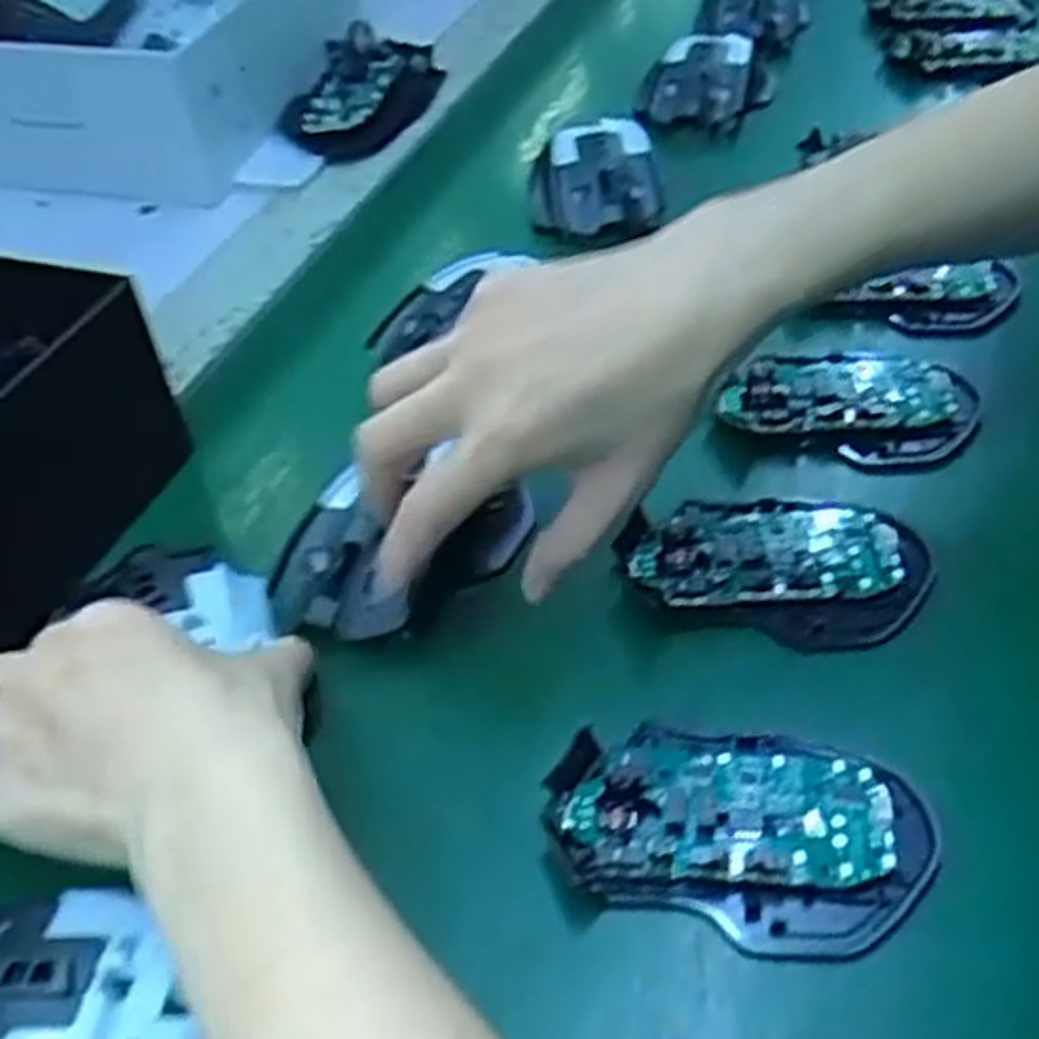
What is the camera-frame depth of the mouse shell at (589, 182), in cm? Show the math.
Edges: (529, 183), (661, 183)
True size parallel to the image plane ≈ 7.2 cm
Size in the image = 661 - 529 = 132 px
Focal length ≈ 1170 px
Distance from the camera = focal length · true size / size in the image = 1170 · 7.2 / 132 = 63.8 cm
